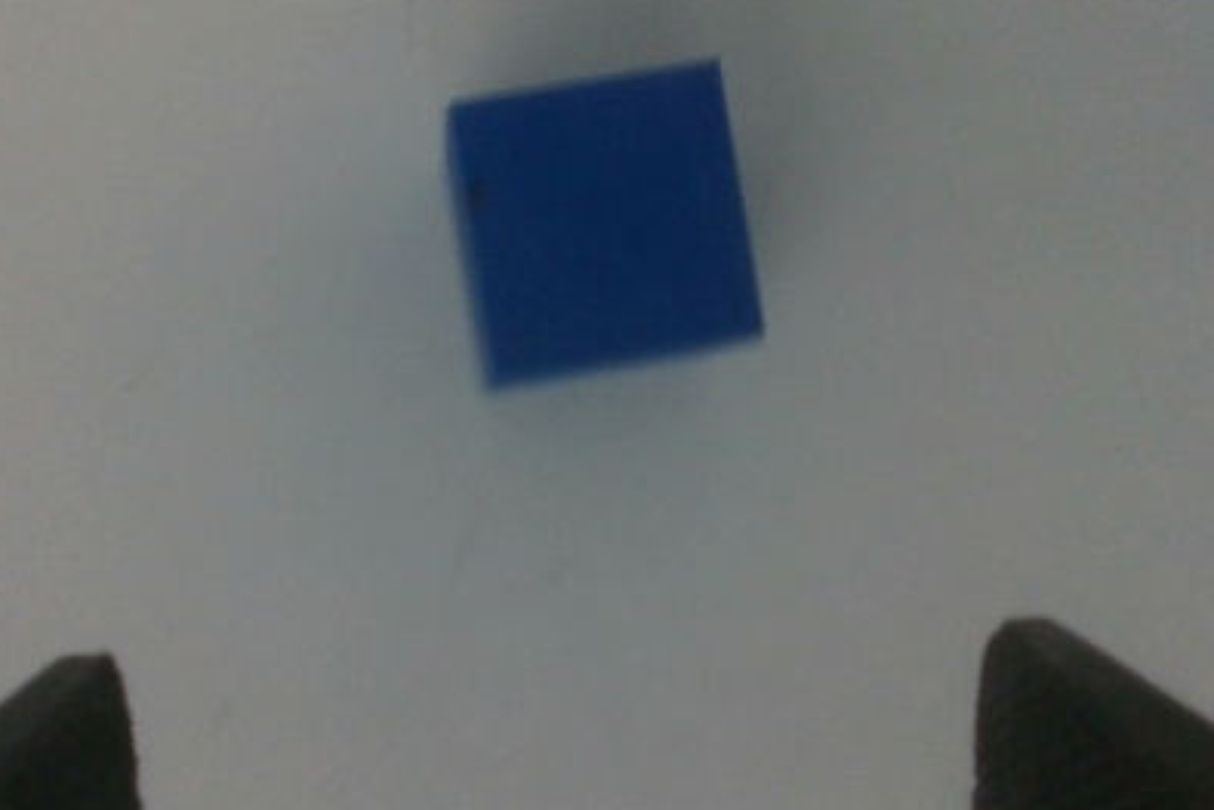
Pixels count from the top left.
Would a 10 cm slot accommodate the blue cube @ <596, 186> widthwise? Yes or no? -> Yes
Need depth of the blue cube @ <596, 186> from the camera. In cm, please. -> The blue cube @ <596, 186> sits about 26.0 cm away.
